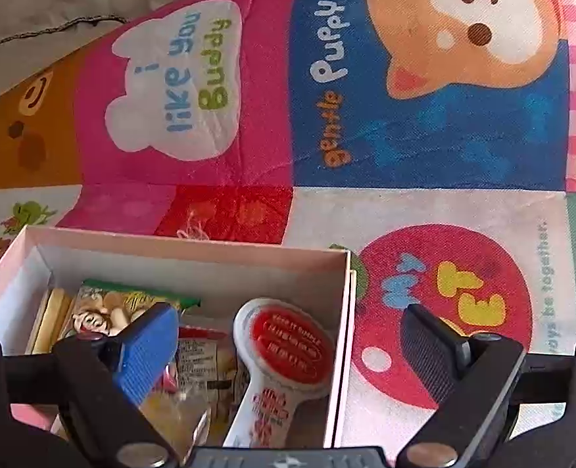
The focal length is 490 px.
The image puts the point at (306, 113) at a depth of 14 inches.
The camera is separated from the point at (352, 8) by 13 inches.
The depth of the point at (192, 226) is 14 inches.
